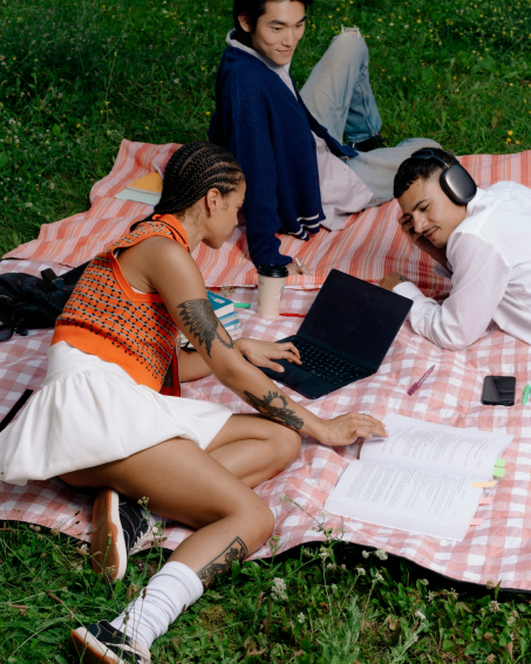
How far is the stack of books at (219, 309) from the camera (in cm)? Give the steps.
Edge pixels: (178, 341), (239, 321)
Physical span parallel to the image plane ≈ 33.0 cm
Span in pixels = √((239 − 178)² + (341 − 321)²) = 64 px
Focal length ≈ 700 px
Depth = focal length × physical span / span in pixels = 700 × 33.0 / 64 = 360.9 cm
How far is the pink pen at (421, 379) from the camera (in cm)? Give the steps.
Edge pixels: (435, 367), (407, 394)
Physical span parallel to the image plane ≈ 17.4 cm
Span in pixels = √((435 − 407)² + (394 − 367)²) = 39 px
Depth = focal length × physical span / span in pixels = 700 × 17.4 / 39 = 312.3 cm
